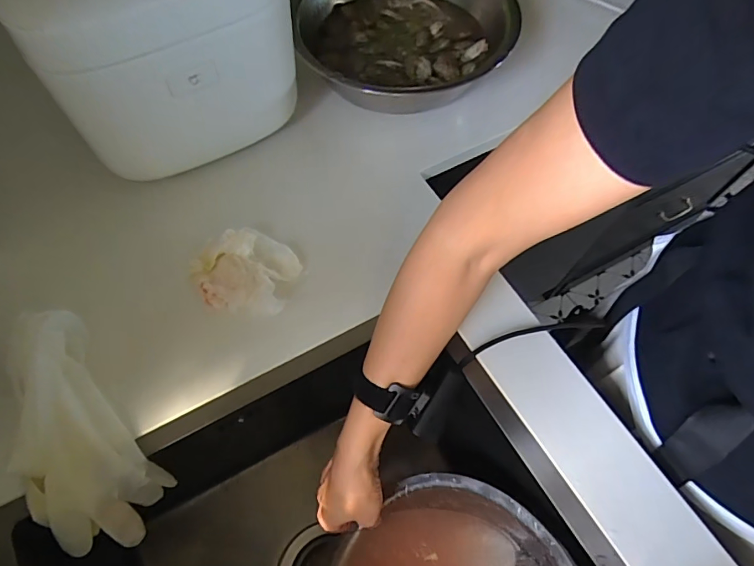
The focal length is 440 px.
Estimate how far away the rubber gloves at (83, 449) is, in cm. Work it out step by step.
Endpoints: (18, 324), (144, 538)
Actual span: about 22.4 cm
Span in pixels = sqrt((144 - 18)^2 + (538 - 324)^2) = 248 px
Depth = focal length * actual span / span in pixels = 440 * 22.4 / 248 = 39.7 cm
